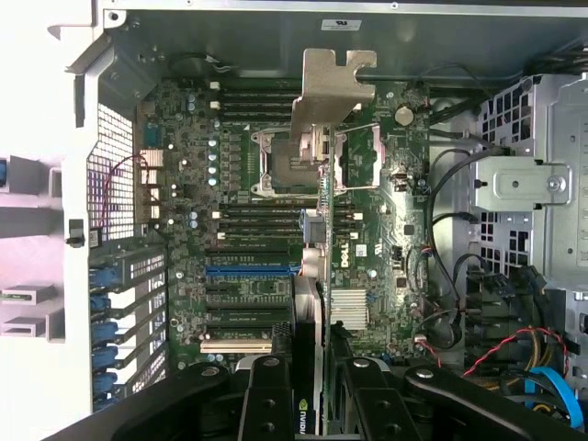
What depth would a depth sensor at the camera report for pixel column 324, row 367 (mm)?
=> roughly 132 mm
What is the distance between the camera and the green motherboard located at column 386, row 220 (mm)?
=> roughly 394 mm
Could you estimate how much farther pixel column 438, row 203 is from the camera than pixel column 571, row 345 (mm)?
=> roughly 92 mm
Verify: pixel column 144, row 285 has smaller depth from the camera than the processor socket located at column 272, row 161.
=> yes
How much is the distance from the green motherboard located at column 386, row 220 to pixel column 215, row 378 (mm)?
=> roughly 326 mm
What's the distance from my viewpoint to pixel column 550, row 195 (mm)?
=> roughly 316 mm
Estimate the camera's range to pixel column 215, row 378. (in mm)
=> roughly 95 mm
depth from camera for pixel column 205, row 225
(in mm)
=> roughly 390 mm
